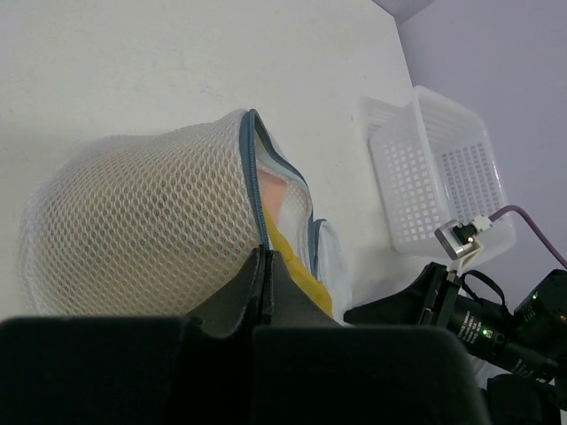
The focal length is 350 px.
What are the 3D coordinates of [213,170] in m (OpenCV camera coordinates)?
(-0.030, -0.019, 0.150)

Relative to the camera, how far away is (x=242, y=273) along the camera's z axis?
113mm

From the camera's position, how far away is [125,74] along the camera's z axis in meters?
0.294

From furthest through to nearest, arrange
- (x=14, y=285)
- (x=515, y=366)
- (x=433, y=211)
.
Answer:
(x=433, y=211), (x=515, y=366), (x=14, y=285)

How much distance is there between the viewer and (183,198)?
5.96 inches

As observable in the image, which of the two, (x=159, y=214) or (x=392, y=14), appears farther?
(x=392, y=14)

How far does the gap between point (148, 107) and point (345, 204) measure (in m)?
0.281

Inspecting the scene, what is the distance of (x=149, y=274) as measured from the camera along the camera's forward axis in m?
0.160

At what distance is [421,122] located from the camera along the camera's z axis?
45.9 centimetres

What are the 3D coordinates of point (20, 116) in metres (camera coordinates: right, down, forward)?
(-0.177, -0.067, 0.233)

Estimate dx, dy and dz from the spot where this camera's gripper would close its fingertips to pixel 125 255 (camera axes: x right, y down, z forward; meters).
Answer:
(-0.067, 0.001, 0.012)

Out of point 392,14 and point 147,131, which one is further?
point 392,14

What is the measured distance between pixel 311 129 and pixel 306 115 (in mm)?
20

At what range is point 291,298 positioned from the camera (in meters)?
0.091

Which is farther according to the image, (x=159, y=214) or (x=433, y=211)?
(x=433, y=211)

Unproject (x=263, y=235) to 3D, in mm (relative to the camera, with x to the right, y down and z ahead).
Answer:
(-8, 9, 149)

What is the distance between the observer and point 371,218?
0.515 meters

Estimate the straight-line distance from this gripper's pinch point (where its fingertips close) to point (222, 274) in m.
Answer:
0.023

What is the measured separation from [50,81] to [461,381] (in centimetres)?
30.9

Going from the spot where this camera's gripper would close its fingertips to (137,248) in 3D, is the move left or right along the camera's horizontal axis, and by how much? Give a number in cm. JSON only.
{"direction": "left", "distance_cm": 6.1}

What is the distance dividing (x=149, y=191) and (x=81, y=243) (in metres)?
0.045

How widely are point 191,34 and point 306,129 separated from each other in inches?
6.98

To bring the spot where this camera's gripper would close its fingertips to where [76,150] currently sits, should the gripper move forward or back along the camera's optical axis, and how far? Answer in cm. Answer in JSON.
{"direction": "forward", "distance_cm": 10.4}

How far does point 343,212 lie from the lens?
18.49 inches

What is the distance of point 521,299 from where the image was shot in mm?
688

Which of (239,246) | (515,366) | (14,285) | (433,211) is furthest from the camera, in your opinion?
(433,211)

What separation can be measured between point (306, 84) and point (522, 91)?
47.3 cm
